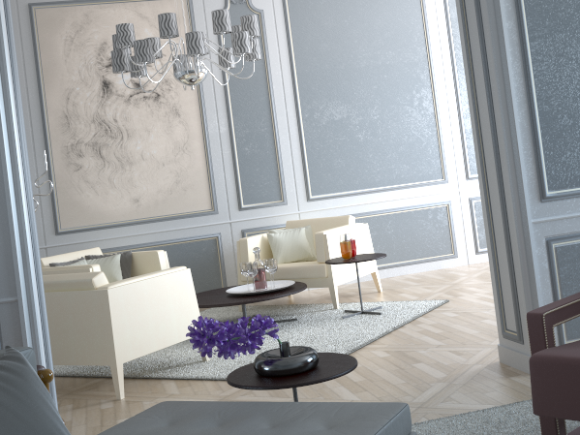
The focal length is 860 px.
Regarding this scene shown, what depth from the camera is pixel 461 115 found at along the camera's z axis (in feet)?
24.8

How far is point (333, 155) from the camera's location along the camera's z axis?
7311mm

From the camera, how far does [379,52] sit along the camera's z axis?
738 cm

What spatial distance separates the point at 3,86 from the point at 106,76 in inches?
146

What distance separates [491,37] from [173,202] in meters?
3.84

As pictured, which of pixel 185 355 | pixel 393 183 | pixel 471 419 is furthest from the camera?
pixel 393 183

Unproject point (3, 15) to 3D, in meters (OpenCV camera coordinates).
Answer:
(-1.10, -0.77, 3.25)

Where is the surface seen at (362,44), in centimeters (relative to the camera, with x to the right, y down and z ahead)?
(63, -150, 734)

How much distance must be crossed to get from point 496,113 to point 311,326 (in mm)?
2280

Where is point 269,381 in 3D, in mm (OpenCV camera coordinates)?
(-60, 487, 2610)

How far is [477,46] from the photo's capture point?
3835 mm

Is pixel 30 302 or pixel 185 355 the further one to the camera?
pixel 185 355

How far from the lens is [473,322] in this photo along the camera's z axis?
5085mm

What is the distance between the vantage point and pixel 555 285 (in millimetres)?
3769

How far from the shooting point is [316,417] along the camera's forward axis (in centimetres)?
227

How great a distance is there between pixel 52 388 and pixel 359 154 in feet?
14.5

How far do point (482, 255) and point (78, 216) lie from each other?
349cm

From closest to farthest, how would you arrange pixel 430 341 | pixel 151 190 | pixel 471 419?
pixel 471 419 → pixel 430 341 → pixel 151 190

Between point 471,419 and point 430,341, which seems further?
point 430,341

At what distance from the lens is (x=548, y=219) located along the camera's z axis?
148 inches

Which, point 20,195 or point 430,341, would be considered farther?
point 430,341

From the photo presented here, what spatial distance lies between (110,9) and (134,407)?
3.82 m

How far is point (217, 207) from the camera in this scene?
23.3 ft
